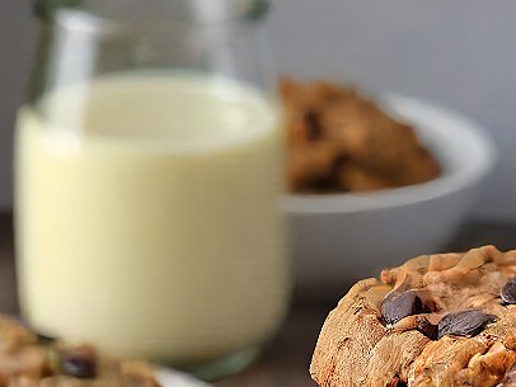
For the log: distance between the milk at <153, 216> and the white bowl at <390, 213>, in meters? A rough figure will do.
0.09 m.
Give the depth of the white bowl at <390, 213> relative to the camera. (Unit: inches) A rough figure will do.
25 in.
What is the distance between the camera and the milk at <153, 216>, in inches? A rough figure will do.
23 in.
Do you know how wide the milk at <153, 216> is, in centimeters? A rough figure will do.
8 cm.
